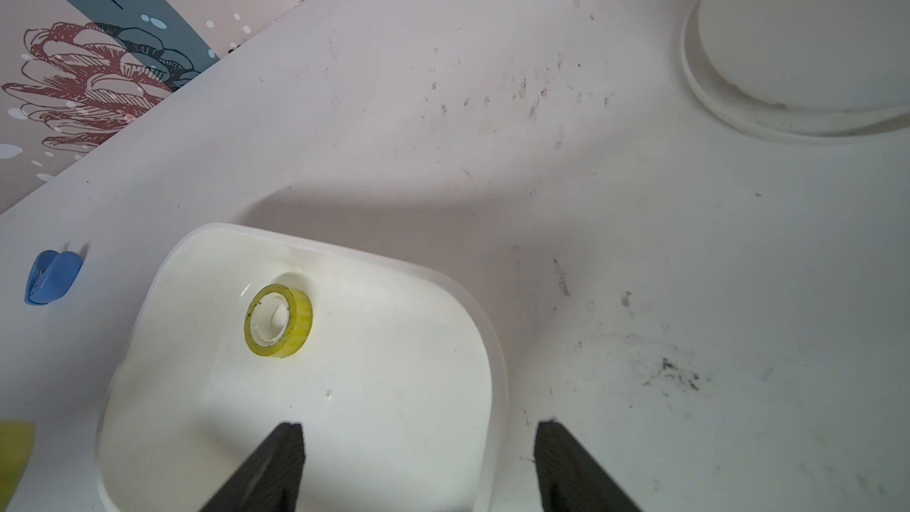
Question: To get the tape roll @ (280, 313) closer to the gripper, should someone slide it left or right in the camera image?
Answer: Right.

Question: Suppose the tape roll gets bumped rightward in the photo. Does that move it toward the centre?
Answer: Yes.

